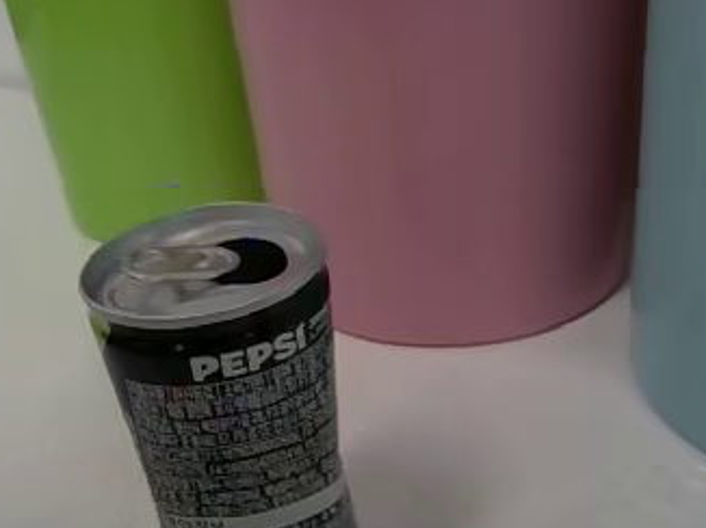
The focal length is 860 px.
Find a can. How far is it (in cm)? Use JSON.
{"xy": [219, 358], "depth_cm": 16.2}
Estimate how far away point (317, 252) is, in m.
0.176
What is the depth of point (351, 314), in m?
0.330
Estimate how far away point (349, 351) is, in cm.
32.7
